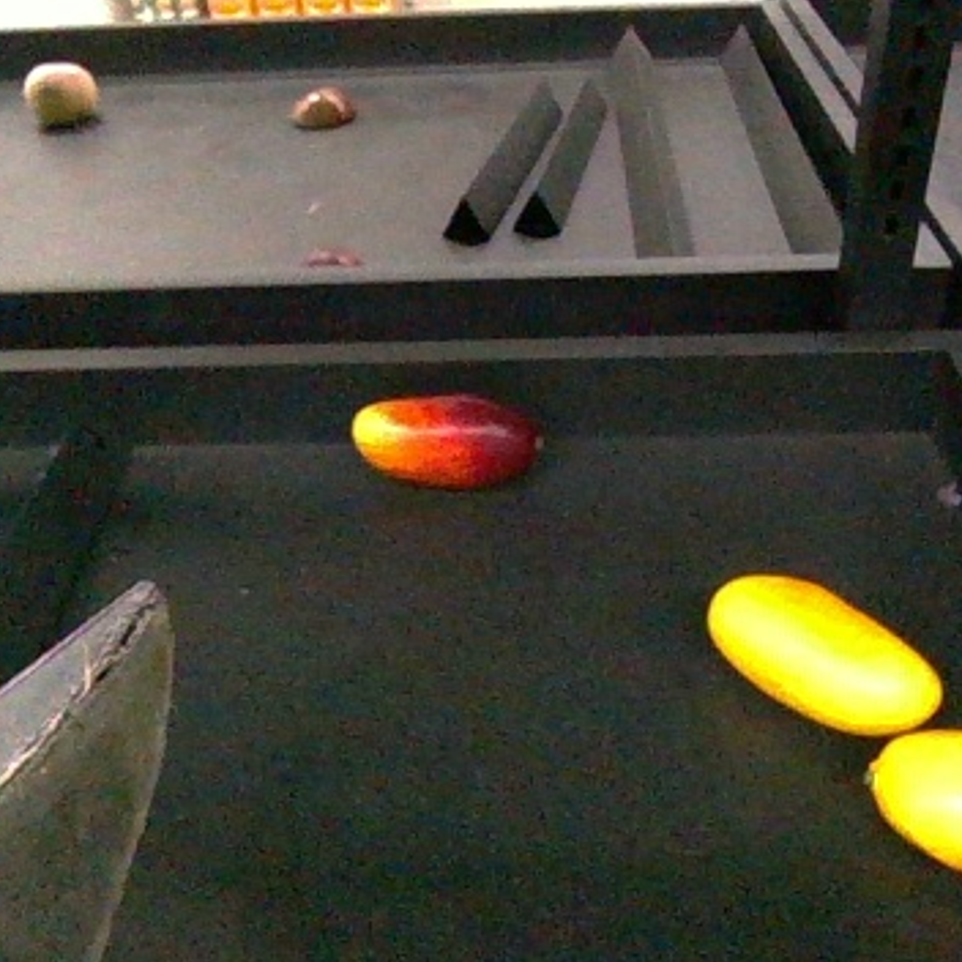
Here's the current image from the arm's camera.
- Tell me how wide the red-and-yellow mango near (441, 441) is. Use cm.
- 6.5 cm wide.
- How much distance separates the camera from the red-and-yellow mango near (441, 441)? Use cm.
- Roughly 74.4 cm from the viewpoint.
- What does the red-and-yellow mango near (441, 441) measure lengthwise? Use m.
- It's 0.130 m long.
